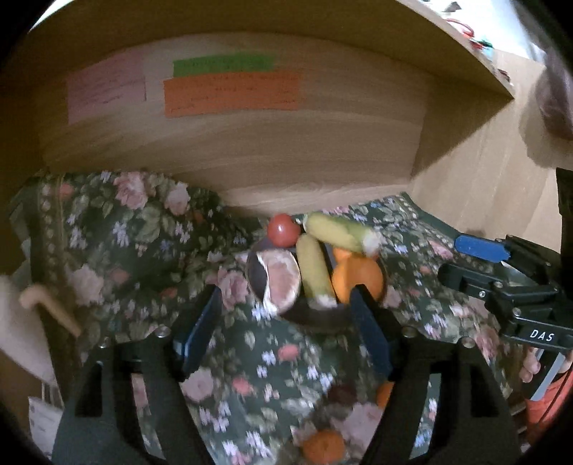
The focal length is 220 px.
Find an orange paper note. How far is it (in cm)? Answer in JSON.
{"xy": [221, 92], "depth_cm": 26.6}
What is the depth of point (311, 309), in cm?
24.9
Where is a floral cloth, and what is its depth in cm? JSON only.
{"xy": [124, 246], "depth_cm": 20.8}
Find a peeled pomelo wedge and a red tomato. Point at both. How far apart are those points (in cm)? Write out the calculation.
Peeled pomelo wedge: at (279, 264), depth ≈ 27.7 cm
Red tomato: at (283, 231), depth ≈ 30.5 cm
Gap in the image plane ≈ 4.1 cm
Depth gap = 30.5 - 27.7 = 2.8 cm
Distance = sqrt(gap in the image plane^2 + depth gap^2) = sqrt(4.1^2 + 2.8^2) = 5.0 cm
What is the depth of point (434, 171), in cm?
40.4
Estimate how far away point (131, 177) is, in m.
0.201
